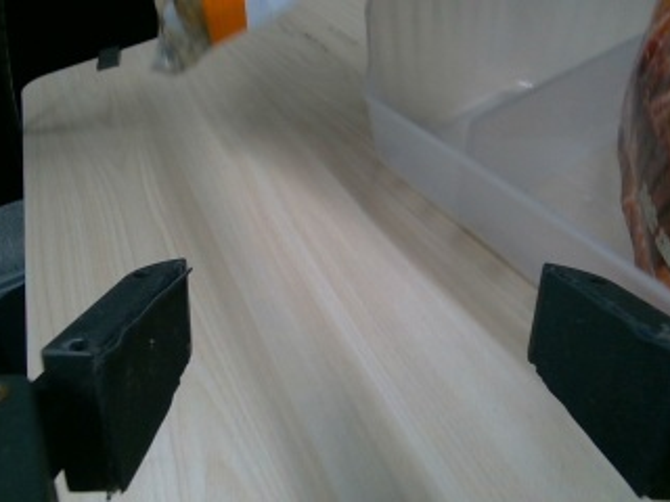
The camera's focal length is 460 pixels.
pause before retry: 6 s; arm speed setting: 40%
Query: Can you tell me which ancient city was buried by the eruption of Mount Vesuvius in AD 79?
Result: Pompeii was buried by the eruption of Mount Vesuvius in AD 79.
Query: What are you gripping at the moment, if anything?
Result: Nothing
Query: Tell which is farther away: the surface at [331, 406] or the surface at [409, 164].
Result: The surface at [409, 164].
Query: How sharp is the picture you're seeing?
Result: Soft and somewhat blurry
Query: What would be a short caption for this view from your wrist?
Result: Open gripper over a pale wooden table
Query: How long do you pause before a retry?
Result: I pause for 6 seconds before a retry.
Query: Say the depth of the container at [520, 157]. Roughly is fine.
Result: Roughly 227 mm.
